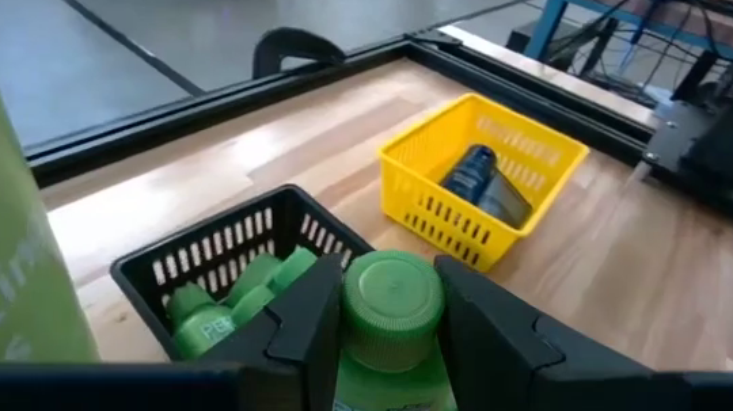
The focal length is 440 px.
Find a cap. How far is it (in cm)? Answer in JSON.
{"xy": [392, 288], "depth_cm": 9.1}
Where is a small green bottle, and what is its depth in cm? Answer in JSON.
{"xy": [392, 384], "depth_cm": 9.4}
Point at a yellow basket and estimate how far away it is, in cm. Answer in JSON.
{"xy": [540, 156], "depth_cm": 37.8}
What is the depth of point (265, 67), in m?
0.482
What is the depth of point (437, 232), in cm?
31.0
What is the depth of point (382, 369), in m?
0.093
